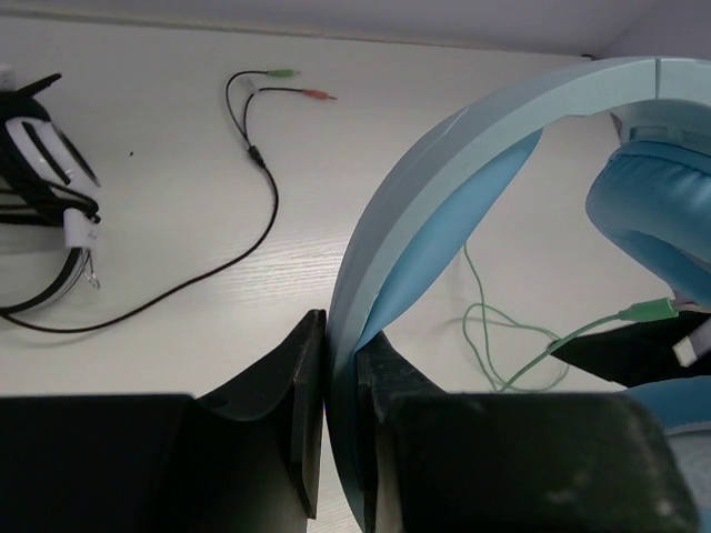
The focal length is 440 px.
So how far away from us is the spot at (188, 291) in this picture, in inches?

18.2 inches

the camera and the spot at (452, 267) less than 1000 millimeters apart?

yes

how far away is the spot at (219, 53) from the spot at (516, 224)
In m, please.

0.468 meters

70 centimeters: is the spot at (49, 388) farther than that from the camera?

no

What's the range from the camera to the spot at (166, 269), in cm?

46.0 centimeters

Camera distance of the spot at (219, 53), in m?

0.539 meters

